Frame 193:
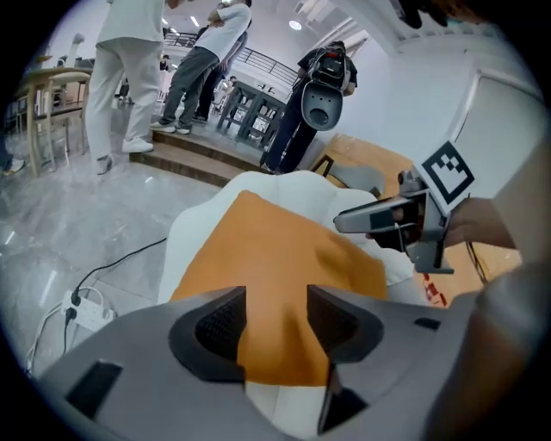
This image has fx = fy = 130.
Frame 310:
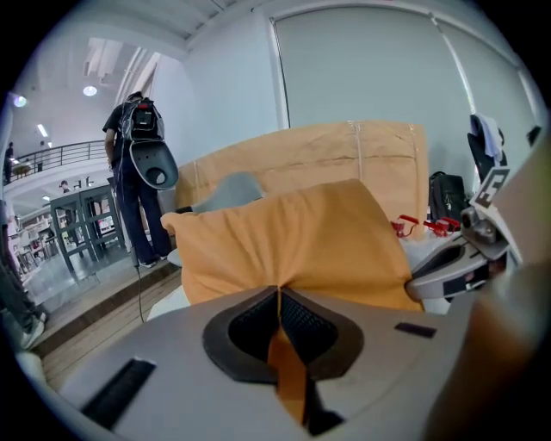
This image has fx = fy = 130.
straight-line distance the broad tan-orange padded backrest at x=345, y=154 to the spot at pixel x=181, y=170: 140.4 cm
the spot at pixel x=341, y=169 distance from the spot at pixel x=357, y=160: 9.8 cm
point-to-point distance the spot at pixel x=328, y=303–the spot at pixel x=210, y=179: 111.4 cm
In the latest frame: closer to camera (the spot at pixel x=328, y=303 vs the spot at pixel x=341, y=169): the spot at pixel x=328, y=303
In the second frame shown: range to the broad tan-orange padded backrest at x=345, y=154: 58.6 cm
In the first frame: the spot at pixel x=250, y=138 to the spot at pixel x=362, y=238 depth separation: 150.7 cm
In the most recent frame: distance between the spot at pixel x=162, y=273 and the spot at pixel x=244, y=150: 113.6 cm
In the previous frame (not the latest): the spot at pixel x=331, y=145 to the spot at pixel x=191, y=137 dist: 159.7 cm
